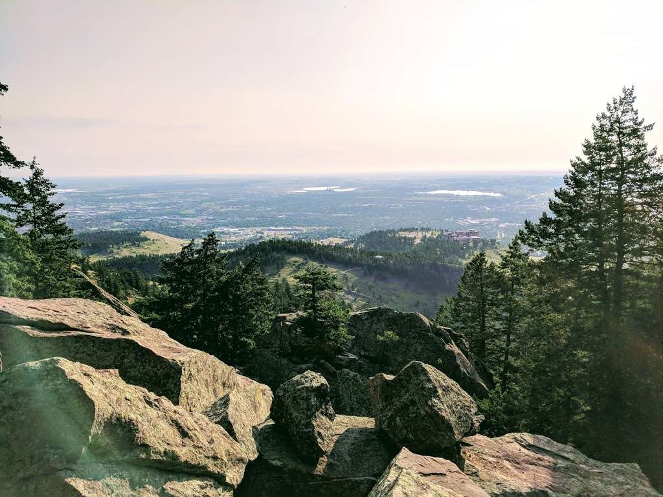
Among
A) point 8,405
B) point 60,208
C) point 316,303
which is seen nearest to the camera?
point 8,405

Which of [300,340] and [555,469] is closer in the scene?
[555,469]

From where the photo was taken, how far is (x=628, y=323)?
21.1m

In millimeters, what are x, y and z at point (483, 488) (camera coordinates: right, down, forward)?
(5422, 8566, 11930)

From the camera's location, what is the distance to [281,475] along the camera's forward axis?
12320 millimetres

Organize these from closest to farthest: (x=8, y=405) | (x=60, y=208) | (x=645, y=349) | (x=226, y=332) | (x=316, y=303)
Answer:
(x=8, y=405), (x=645, y=349), (x=316, y=303), (x=226, y=332), (x=60, y=208)

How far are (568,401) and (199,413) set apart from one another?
952 inches

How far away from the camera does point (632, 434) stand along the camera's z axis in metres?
20.2

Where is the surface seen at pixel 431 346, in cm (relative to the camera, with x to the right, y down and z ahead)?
(933, 915, 3116)

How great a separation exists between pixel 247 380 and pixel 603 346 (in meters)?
23.3

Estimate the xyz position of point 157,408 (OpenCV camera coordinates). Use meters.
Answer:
(-5.58, 5.12, 10.72)

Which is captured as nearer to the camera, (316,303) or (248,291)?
(316,303)

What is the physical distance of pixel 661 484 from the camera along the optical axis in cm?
1814

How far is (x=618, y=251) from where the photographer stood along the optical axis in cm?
2136

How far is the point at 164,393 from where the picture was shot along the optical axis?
14.0m

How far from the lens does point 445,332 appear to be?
33.3 m

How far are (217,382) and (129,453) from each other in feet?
28.0

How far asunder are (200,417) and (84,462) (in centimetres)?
404

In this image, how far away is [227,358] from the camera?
3647 centimetres

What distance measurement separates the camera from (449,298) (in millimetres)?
57281

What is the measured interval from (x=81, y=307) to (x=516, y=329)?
39.6m

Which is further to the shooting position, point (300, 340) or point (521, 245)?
point (521, 245)

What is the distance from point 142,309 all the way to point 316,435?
38.8 metres
